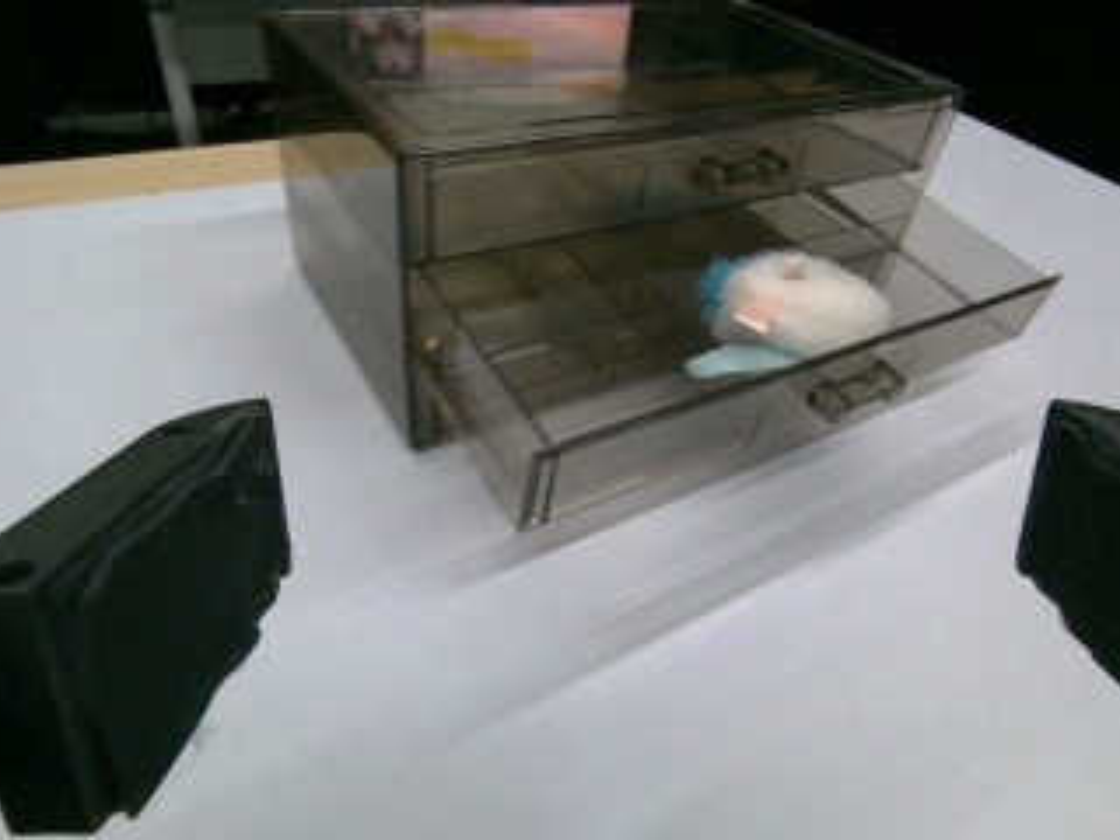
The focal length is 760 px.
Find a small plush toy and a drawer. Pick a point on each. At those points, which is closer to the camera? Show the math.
Small plush toy: at (789, 306), depth ≈ 22.5 cm
Drawer: at (561, 334), depth ≈ 25.8 cm
Compare the depths: 22.5 < 25.8
Answer: small plush toy
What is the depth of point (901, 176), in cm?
31.1
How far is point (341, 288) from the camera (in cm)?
27.6
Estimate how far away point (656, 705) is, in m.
0.199
